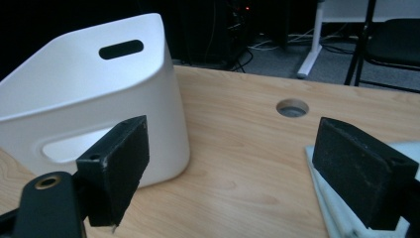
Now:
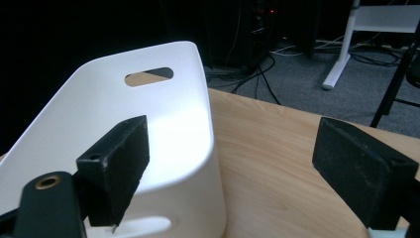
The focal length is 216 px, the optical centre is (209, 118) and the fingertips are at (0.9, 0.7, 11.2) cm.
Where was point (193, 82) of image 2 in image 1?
[159, 51]
